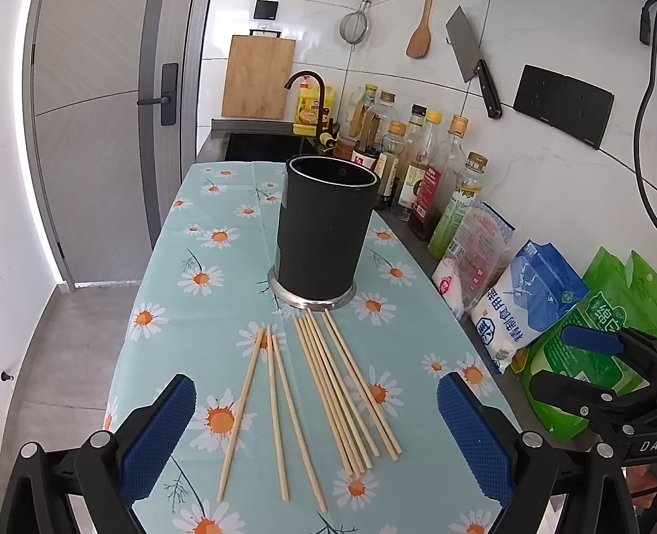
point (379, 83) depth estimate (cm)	83.1
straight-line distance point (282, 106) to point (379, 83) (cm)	46.3
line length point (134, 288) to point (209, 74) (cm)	123.6
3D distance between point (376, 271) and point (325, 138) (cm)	78.3
